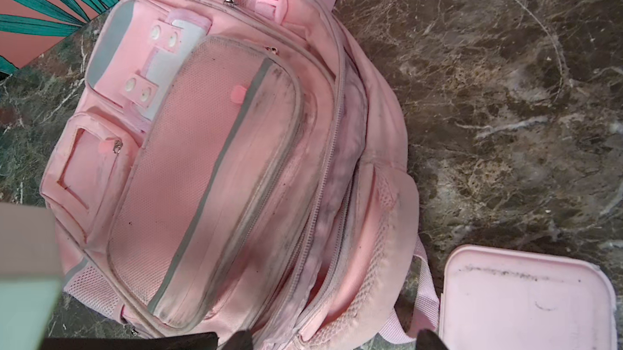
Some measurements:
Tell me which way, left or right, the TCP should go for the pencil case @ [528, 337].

right

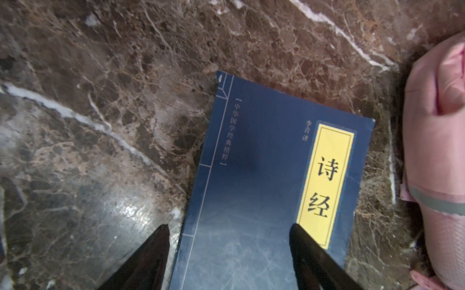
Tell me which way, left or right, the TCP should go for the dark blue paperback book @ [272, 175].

right

